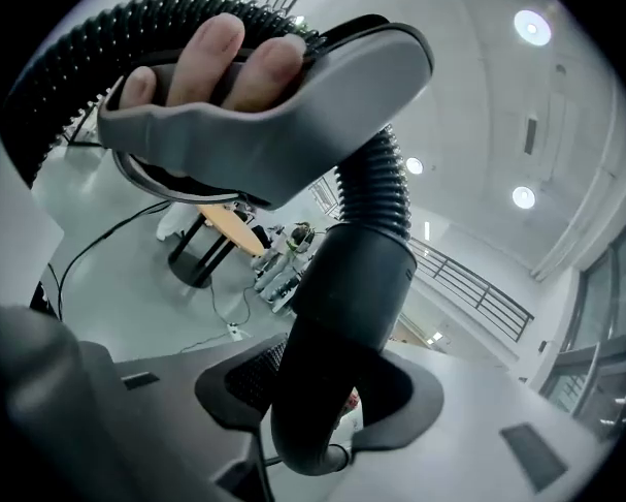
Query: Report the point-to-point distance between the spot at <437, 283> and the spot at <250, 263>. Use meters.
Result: ~4.23 metres
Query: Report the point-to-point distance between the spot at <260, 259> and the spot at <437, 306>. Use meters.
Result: ~4.00 metres
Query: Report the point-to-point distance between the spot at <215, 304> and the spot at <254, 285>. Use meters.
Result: ~1.11 metres
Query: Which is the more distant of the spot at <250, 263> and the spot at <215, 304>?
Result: the spot at <250, 263>
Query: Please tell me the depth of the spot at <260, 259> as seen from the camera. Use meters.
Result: ~3.16 metres
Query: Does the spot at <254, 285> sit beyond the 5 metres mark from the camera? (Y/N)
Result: N
